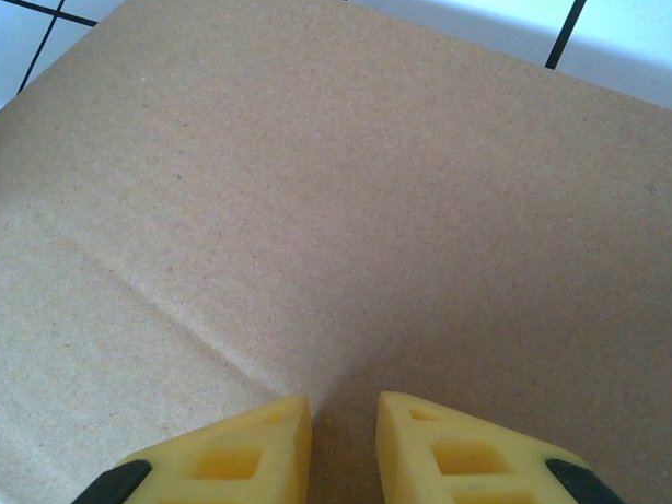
The spot at pixel [128, 473] and the spot at pixel [551, 10]: distance? Report lengths in inches. 8.0
Measure the straight-line distance from the spot at pixel [467, 127] to the spot at pixel [389, 475]. Report lengths in inches. 3.4
Which has the larger depth value, the spot at pixel [128, 473] or the spot at pixel [389, 475]? spot at pixel [389, 475]
Would the spot at pixel [551, 10] be farther from the viewpoint than the spot at pixel [487, 424]? Write 1 for yes and 0 for no. 1
What is the range offset of the spot at pixel [650, 313] behind the spot at pixel [510, 459]? Report lengths in inches. 1.2
From the camera, how far is the spot at pixel [467, 127]? Report lengths in inches. 4.6
